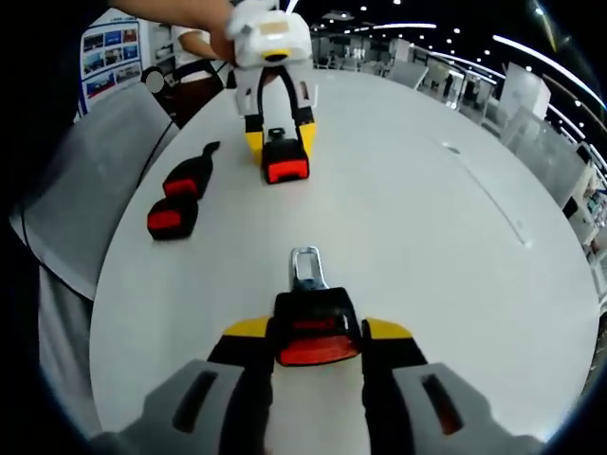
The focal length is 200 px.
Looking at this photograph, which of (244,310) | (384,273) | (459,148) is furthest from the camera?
(459,148)

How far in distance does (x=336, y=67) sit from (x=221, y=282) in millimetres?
6318

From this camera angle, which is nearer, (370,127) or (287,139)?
(287,139)

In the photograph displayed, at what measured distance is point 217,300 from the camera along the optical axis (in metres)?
0.136

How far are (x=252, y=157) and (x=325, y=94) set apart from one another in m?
0.457

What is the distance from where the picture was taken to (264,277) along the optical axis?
15.1 centimetres

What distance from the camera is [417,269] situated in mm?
156

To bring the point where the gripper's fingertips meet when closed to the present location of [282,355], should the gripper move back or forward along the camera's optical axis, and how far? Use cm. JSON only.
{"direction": "back", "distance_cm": 3.0}

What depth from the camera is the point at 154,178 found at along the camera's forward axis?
0.799 feet

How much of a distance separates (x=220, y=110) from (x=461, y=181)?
59.9cm

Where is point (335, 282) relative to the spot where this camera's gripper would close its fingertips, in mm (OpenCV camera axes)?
(15, -23, 23)

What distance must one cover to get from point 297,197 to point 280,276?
0.090 meters

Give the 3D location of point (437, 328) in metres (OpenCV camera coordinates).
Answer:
(0.100, 0.076, 0.121)

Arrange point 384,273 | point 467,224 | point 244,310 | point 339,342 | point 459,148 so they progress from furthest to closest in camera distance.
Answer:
point 459,148, point 467,224, point 384,273, point 244,310, point 339,342

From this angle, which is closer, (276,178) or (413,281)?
(413,281)

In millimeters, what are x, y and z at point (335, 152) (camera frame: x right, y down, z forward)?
(36, -115, 272)

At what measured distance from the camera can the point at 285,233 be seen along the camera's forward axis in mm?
178

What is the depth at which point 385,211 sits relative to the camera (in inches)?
7.81

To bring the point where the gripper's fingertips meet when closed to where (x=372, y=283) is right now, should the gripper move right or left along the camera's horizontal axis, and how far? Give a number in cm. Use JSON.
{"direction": "right", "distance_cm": 4.4}

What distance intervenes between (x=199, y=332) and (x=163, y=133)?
447mm

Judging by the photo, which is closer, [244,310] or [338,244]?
[244,310]

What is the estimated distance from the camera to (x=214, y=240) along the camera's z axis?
0.562ft

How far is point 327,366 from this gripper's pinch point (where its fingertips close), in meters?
0.031

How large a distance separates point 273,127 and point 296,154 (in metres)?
0.175

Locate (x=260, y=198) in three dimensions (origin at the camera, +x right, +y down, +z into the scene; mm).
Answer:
(-53, -36, 206)

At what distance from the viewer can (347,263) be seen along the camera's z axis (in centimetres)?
16.0

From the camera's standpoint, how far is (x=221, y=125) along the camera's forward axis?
36.1cm
